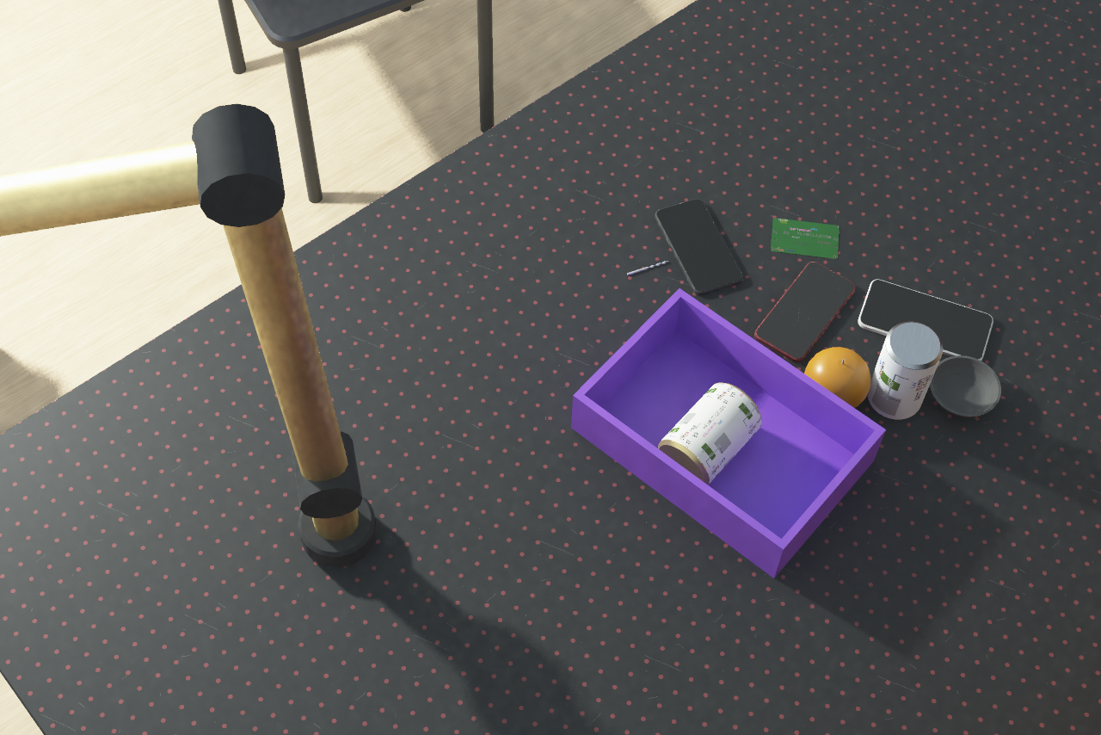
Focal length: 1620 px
the can at (905, 370) z distance from camera (centimetres)	185
the bowl at (965, 386) distance to camera (centimetres)	197
distance between the can at (905, 370) and the phone at (698, 247) (centimetres)	34
the point at (1095, 75) distance to camera (centimetres)	225
the bowl at (965, 386) to the point at (882, 410) straight line (centimetres)	12
